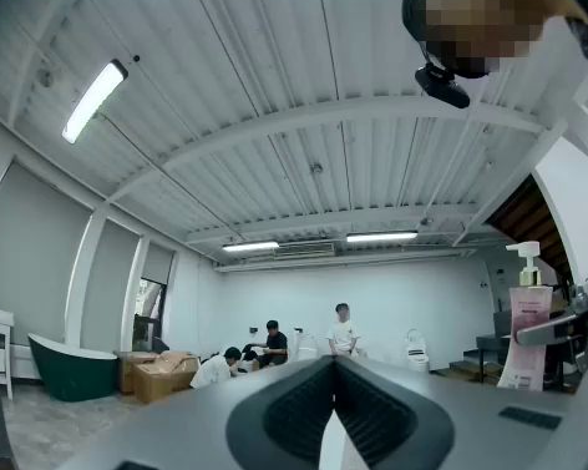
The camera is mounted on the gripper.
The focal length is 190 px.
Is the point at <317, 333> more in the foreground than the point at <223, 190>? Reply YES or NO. NO
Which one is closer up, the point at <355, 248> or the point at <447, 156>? the point at <447, 156>
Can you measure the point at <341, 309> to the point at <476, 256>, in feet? 11.9 ft
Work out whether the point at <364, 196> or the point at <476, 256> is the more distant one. the point at <476, 256>
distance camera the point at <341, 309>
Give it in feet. 9.6 ft
